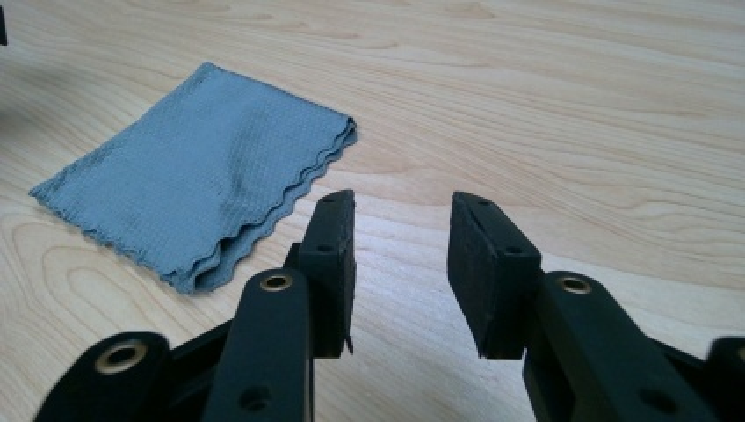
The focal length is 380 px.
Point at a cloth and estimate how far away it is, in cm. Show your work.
Location: (199, 174)
Endpoints: (116, 250), (266, 85)
Size in the image = sqrt((266 - 116)^2 + (250 - 85)^2) = 223 px
True size ≈ 12.6 cm
Depth = focal length * true size / size in the image = 380 * 12.6 / 223 = 21.5 cm
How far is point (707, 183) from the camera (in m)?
0.17
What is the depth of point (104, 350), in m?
0.06
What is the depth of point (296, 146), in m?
0.20
